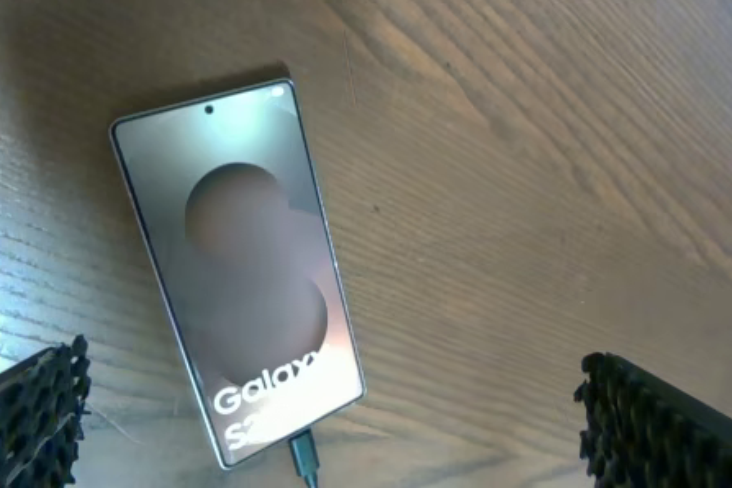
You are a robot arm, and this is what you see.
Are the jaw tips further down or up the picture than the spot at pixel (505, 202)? down
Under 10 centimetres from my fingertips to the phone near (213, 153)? no
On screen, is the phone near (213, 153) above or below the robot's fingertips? above
